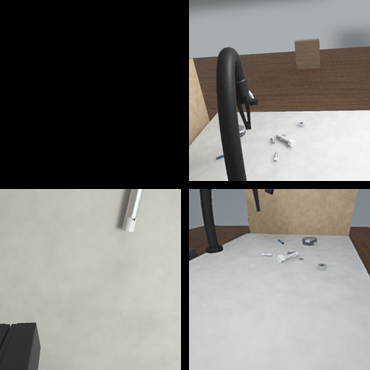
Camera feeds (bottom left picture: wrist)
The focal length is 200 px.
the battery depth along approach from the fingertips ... 7.1 in
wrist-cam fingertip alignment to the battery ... 3.4 in right and 0.7 in up
